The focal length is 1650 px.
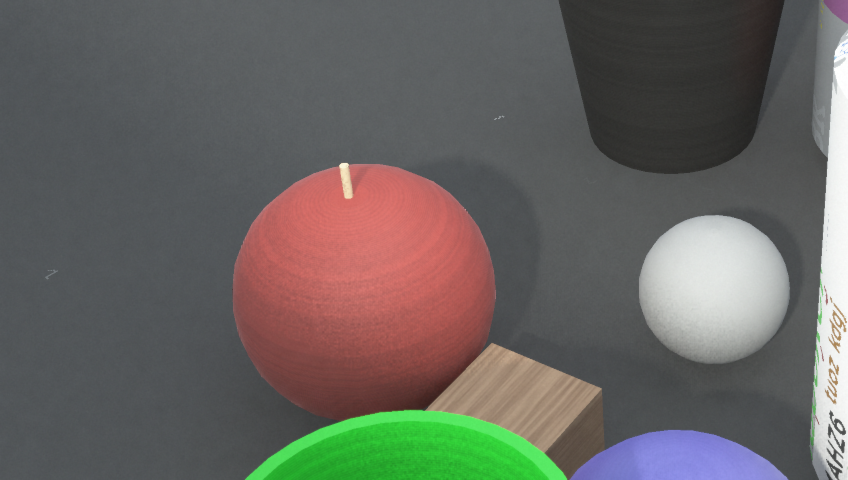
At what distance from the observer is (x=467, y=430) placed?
12.82 inches

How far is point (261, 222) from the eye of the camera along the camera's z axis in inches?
17.90

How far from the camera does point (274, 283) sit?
0.439 meters

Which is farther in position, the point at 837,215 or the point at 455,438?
the point at 837,215

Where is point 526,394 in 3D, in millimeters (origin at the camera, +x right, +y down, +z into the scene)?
(27, 41, 439)

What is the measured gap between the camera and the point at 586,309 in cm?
50.5

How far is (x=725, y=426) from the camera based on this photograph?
1.509 ft

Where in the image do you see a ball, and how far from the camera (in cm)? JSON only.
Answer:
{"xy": [714, 289], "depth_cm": 45.2}

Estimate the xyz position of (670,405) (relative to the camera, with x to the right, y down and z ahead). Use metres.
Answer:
(0.070, 0.047, 0.469)

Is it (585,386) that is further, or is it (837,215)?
(585,386)

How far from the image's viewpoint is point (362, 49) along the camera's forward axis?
63.7 centimetres

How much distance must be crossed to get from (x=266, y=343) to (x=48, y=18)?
0.289 meters

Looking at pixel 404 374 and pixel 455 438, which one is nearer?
pixel 455 438

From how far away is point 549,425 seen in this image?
0.429m

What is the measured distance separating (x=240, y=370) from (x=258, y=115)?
139 millimetres

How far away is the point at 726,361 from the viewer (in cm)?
46.7

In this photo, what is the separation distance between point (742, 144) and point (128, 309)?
0.212 m

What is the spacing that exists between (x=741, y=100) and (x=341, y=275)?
0.174 meters
